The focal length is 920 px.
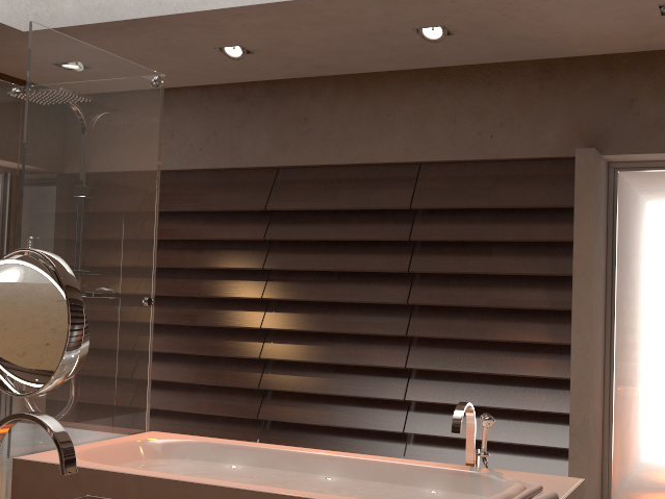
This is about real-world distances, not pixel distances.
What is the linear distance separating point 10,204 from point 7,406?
103 centimetres

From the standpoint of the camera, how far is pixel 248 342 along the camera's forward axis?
5945 millimetres

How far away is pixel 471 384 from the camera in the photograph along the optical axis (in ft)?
17.5

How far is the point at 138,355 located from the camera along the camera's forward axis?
428 cm

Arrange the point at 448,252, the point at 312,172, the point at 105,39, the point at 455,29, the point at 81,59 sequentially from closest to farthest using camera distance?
the point at 81,59, the point at 455,29, the point at 105,39, the point at 448,252, the point at 312,172

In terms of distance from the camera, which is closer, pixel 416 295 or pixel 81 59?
pixel 81 59

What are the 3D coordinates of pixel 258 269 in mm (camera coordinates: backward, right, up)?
(-5906, -473, -127)

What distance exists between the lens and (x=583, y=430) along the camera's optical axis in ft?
15.8

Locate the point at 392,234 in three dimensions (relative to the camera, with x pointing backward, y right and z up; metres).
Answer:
(-5.54, 0.36, 0.09)

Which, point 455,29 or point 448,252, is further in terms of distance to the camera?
point 448,252

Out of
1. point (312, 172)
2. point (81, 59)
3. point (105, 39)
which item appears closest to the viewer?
point (81, 59)

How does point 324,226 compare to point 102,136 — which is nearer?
point 102,136

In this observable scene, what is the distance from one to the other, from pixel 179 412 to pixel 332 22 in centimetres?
294

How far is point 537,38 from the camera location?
4657mm

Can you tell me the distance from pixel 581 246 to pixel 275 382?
209 cm

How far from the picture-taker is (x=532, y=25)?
14.6 ft

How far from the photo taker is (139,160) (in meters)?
4.28

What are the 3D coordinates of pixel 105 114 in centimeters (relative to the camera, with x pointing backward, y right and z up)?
(-405, -99, 59)

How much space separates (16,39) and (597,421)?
381 cm

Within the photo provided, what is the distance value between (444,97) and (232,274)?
5.87ft

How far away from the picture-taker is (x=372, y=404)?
5588mm

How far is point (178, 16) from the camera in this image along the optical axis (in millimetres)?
4498

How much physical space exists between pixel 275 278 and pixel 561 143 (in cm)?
196
